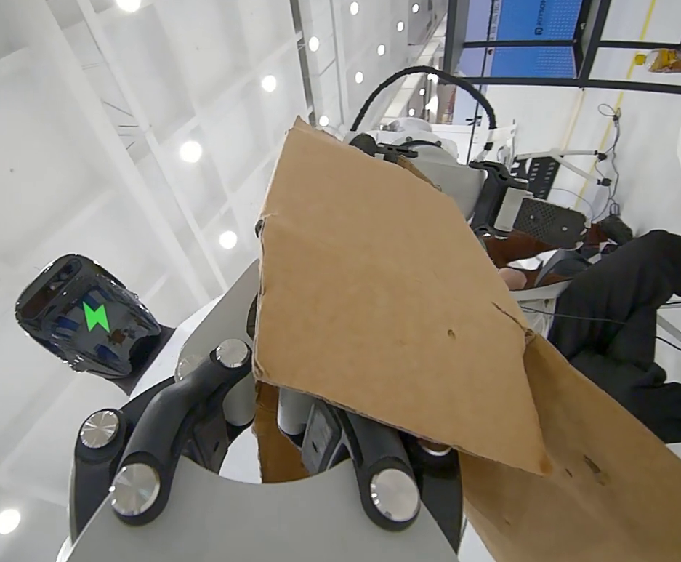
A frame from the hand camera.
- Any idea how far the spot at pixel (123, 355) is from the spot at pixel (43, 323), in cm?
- 13.2cm
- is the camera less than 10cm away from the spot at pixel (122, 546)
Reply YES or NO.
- YES
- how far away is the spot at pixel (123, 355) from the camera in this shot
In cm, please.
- 51.4cm
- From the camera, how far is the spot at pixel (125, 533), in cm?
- 5.8cm
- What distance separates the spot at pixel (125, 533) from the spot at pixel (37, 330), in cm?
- 60.2cm
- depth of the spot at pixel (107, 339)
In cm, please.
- 50.6cm
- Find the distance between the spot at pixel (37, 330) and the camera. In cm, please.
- 46.7cm
